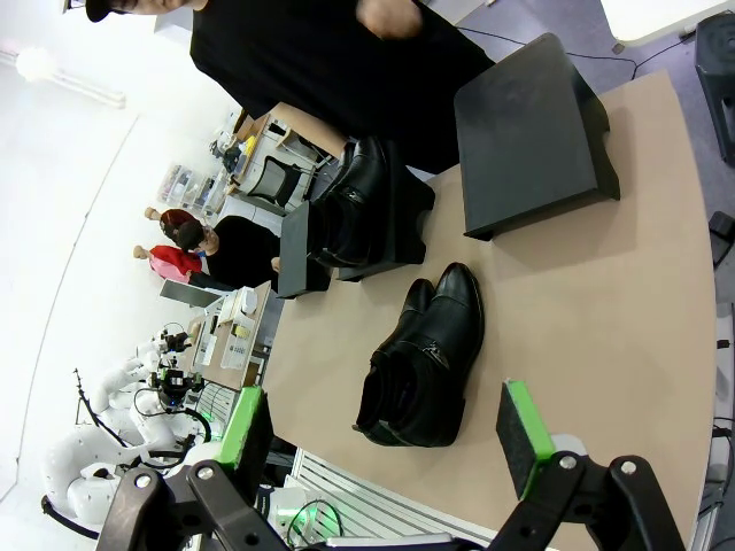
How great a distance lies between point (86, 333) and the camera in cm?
432.1

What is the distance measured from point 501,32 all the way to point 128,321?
17.074 feet

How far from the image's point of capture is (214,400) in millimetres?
2444

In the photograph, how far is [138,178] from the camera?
5.276m

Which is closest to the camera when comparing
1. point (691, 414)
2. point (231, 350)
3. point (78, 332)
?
point (691, 414)

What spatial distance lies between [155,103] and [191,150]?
103.6cm

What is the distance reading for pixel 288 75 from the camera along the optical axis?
787 mm

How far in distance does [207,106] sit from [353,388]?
576.0 centimetres

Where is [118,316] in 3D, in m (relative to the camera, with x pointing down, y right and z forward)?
(0.418, -3.253, 4.689)

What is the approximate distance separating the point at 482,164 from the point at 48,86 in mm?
6883

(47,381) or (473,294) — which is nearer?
(473,294)

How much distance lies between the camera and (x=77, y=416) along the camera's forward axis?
12.931ft

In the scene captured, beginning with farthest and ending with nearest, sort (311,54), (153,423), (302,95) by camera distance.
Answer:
1. (153,423)
2. (302,95)
3. (311,54)

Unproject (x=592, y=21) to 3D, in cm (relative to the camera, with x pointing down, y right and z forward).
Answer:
(-145.1, 122.7, 171.9)

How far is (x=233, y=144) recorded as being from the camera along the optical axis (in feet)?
16.751

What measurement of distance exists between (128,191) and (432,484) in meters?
6.019

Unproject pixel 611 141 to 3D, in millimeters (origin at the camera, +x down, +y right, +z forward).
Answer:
(-190, 322, 464)

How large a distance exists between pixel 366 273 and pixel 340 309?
0.135m

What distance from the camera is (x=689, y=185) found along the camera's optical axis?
0.352 metres

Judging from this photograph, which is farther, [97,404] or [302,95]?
[97,404]

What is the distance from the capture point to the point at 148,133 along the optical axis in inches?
216.21

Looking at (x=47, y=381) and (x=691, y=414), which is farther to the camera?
(x=47, y=381)

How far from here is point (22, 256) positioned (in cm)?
389.4
